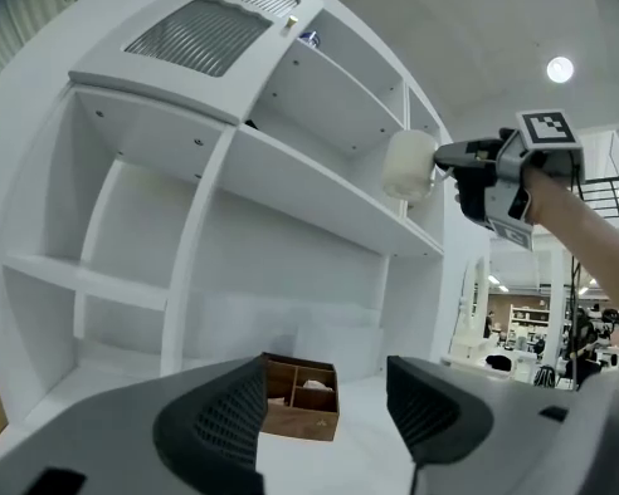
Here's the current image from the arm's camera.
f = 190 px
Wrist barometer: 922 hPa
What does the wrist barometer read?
922 hPa
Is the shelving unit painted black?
No, it's white.
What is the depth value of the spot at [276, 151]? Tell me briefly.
0.289 m or so.
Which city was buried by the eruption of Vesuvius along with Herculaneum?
Pompeii was buried along with Herculaneum in AD 79.
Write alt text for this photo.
A gripper's view of white shelves and a brown divided box, with another hand-held gripper holding a pale cup-like object at right.
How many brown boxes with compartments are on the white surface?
One
